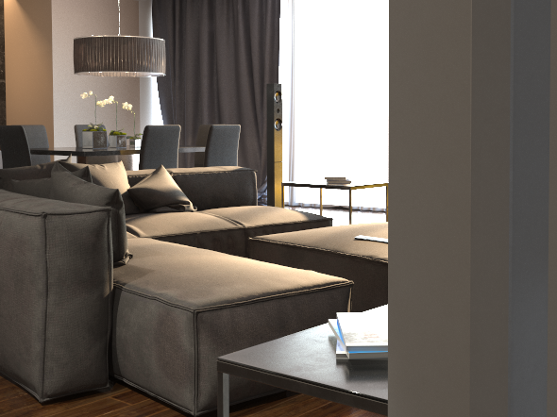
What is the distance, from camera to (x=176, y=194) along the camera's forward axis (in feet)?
16.5

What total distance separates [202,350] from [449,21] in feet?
6.61

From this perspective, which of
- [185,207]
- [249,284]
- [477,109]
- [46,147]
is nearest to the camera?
[477,109]

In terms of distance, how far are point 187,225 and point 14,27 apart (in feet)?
20.1

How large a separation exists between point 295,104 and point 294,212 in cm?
453

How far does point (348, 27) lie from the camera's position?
900 cm

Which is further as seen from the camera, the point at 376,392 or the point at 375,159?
the point at 375,159

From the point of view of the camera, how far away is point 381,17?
884 cm

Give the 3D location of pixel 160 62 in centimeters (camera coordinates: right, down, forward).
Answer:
(-104, -128, 724)

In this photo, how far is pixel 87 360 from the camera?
299cm

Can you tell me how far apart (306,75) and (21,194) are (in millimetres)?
6343

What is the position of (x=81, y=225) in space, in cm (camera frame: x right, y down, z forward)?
(-69, 6, 294)

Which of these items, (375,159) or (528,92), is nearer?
(528,92)

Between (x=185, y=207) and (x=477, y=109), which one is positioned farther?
(x=185, y=207)

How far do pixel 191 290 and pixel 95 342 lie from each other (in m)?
0.41

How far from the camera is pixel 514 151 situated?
1.74 feet

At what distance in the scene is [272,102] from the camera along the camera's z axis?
6.08 m

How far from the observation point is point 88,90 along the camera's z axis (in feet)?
31.9

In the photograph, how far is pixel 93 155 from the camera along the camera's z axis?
6593mm

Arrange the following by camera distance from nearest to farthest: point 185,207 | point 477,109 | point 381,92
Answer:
point 477,109 < point 185,207 < point 381,92

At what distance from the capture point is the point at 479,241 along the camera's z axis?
0.55 meters

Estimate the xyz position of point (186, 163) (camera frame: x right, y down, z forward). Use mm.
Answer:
(-1121, -550, 10142)

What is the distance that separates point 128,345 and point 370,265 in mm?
1175
